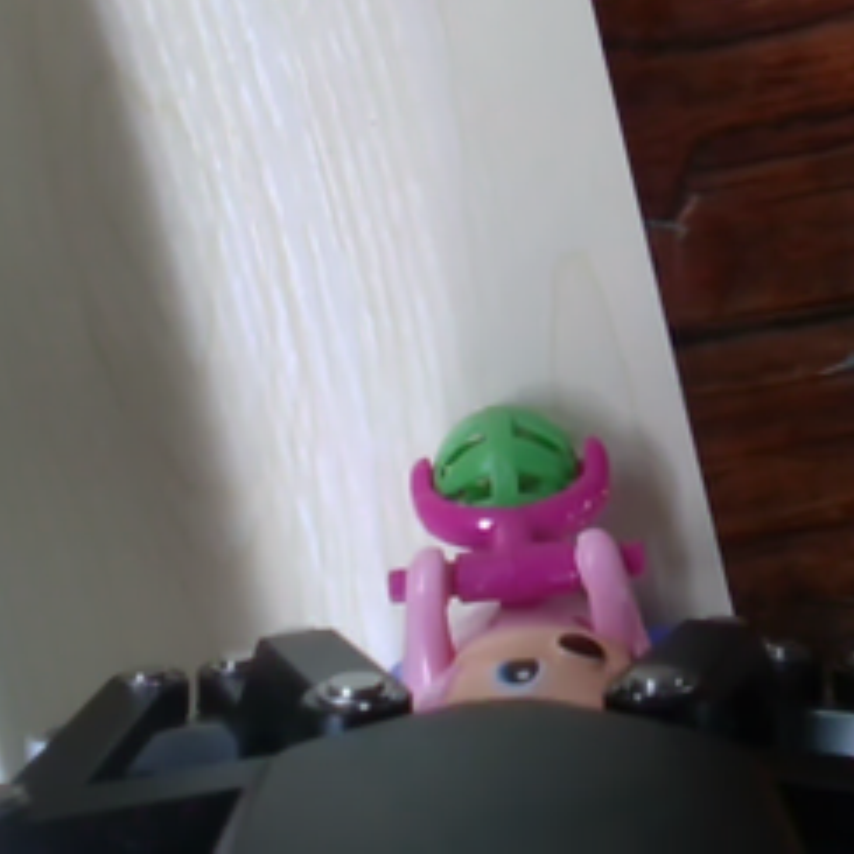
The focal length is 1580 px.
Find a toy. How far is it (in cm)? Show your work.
Position in the image: (509, 502)
Edge pixels: (413, 559), (641, 554)
Size in the image = √((641 - 413)² + (559 - 554)²) = 228 px
True size ≈ 3.9 cm
Distance = focal length × true size / size in the image = 1580 × 3.9 / 228 = 27.0 cm
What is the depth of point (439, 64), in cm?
29.7
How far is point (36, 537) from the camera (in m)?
0.308
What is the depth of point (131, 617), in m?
0.310
